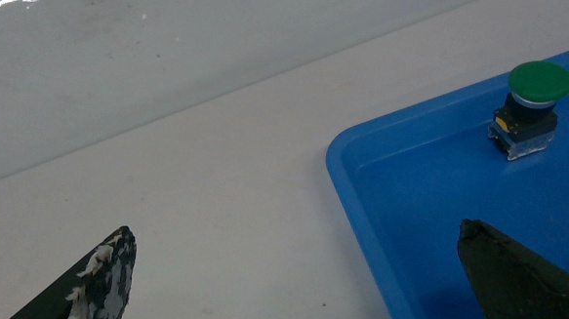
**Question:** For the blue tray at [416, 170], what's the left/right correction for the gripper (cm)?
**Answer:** The arm's lateral step to align the jaws with the blue tray at [416, 170] is 12.1 cm to the right.

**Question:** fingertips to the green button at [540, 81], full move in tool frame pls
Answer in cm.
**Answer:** The hand-frame displacement from the fingertips to the green button at [540, 81] is 18.3 cm to the right, 2.7 cm down and 18.3 cm forward.

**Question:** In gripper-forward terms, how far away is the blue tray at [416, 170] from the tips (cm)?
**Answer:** Looking down the gripper's axis, the fingertips are behind the blue tray at [416, 170] by 20.7 cm.

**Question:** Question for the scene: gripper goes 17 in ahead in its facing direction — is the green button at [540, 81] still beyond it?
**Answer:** no

